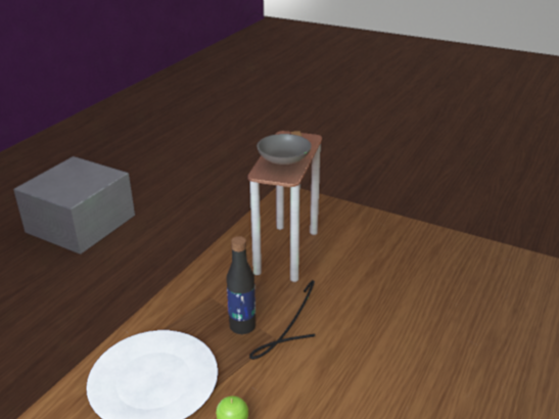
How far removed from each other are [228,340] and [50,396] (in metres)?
0.374

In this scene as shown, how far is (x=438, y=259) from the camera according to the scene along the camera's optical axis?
5.191 feet

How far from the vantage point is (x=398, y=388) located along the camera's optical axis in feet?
4.007

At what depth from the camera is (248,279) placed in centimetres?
128.0

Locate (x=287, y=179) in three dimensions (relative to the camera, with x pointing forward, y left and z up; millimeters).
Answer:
(1362, -18, 67)

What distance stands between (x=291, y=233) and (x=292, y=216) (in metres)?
0.050

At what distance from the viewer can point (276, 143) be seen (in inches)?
58.21

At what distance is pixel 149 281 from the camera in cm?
250.5

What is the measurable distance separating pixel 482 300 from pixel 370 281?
263mm

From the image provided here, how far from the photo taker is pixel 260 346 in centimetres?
130.7

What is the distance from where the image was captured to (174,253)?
8.745 feet

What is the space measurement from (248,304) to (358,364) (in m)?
0.260

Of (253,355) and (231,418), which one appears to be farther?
(253,355)

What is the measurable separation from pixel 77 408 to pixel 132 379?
116 mm

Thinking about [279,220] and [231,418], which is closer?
[231,418]

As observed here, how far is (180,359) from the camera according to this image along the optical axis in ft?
4.202

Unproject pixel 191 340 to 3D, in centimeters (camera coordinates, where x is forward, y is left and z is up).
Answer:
(131.3, 18.9, -28.2)

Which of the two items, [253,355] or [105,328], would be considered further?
[105,328]

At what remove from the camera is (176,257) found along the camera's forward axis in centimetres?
264.7

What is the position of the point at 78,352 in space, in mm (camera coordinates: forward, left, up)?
(2169, 718, -508)

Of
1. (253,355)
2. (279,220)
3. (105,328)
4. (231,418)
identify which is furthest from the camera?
(105,328)

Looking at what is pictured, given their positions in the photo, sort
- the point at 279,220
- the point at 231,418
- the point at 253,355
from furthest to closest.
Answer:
the point at 279,220 → the point at 253,355 → the point at 231,418

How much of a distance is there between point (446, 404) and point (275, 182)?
569mm
